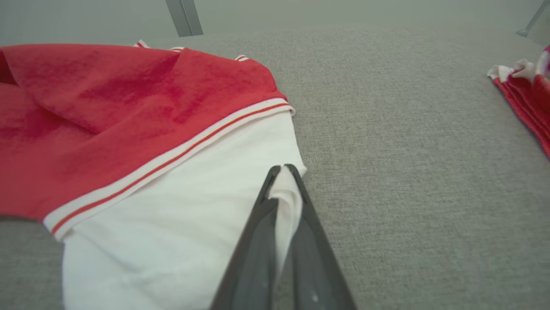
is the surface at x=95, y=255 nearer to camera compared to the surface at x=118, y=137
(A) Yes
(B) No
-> (A) Yes
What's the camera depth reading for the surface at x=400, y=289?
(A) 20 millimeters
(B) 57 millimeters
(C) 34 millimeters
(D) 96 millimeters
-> (D) 96 millimeters
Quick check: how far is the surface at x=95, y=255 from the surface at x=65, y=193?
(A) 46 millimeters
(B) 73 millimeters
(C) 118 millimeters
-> (A) 46 millimeters
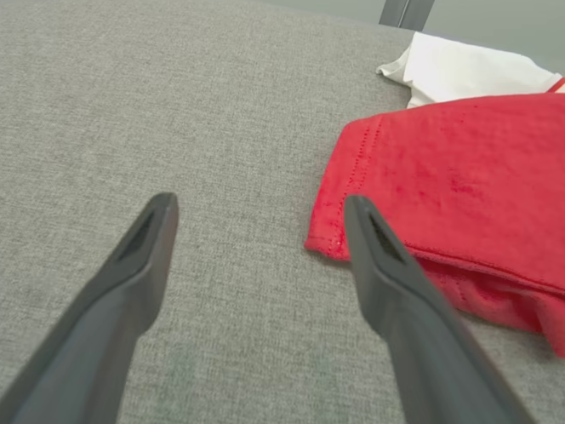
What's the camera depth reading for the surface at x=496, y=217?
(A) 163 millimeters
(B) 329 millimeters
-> (A) 163 millimeters
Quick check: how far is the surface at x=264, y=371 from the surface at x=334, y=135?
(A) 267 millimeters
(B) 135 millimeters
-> (B) 135 millimeters
